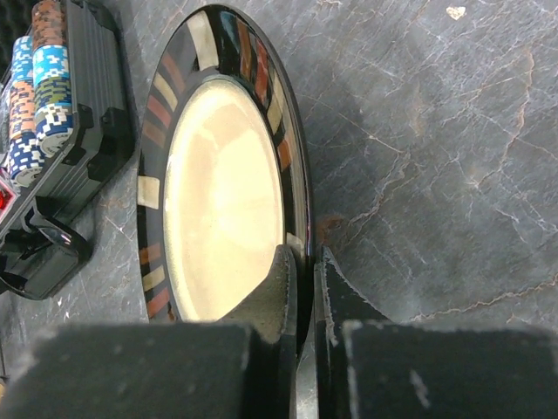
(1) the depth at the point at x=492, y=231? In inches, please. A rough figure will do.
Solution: Estimated at 6 in.
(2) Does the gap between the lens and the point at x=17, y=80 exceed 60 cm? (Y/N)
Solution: N
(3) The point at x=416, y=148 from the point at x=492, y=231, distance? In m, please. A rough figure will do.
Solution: That's roughly 0.05 m.
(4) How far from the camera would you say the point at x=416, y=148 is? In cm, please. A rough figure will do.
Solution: It's about 18 cm away.
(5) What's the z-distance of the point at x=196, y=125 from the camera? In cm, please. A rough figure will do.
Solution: 22 cm.
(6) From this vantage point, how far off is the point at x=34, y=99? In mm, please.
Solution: It's 345 mm away.
